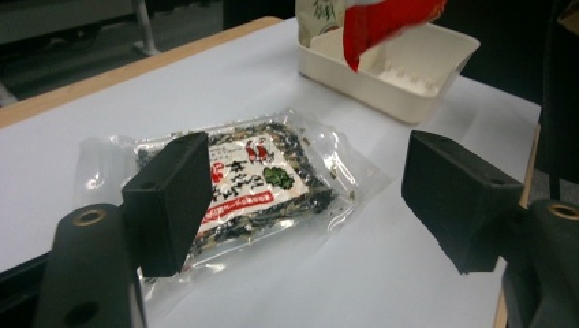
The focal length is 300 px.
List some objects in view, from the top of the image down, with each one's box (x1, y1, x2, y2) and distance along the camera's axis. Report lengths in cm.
white plastic basket: [299, 23, 479, 123], 49.9 cm
clear plastic food packet: [75, 111, 389, 301], 29.9 cm

